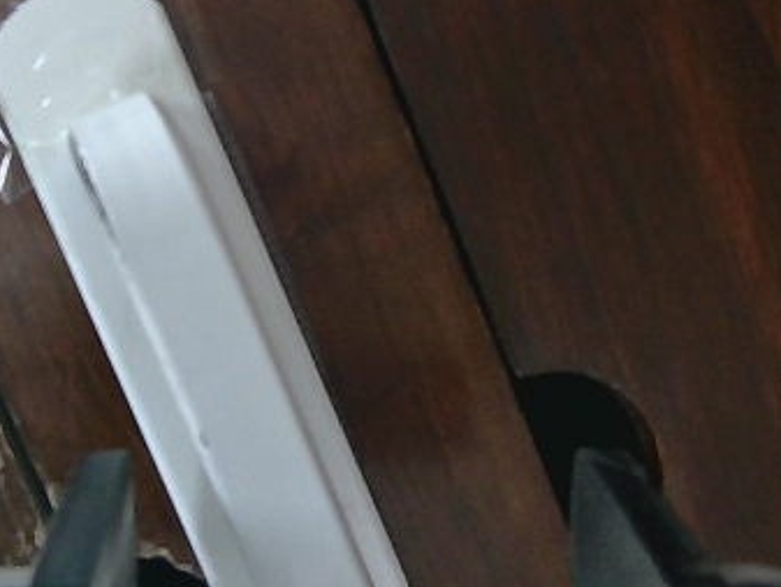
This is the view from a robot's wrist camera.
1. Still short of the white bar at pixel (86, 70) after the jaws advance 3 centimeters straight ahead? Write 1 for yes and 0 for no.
0
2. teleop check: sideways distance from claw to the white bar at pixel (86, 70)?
0.040 meters to the left
